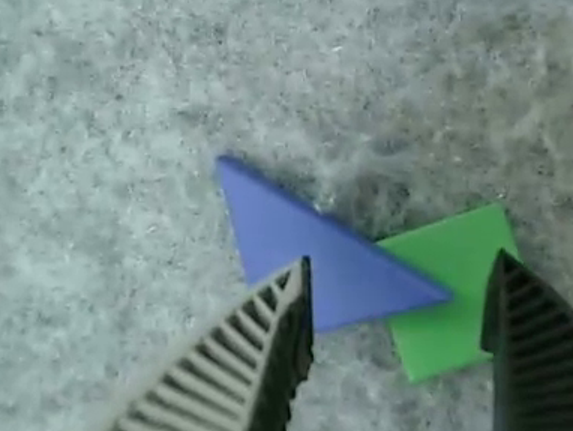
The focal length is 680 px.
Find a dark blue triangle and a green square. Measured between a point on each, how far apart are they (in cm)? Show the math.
Dark blue triangle: at (360, 283), depth ≈ 15.7 cm
Green square: at (437, 338), depth ≈ 16.5 cm
Gap across the image ≈ 2.3 cm
Depth gap = 16.5 - 15.7 = 0.8 cm
Distance = sqrt(gap across the image^2 + depth gap^2) = sqrt(2.3^2 + 0.8^2) = 2.4 cm
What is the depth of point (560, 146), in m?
0.179
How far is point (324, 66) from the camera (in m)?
0.180
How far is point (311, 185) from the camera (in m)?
0.178
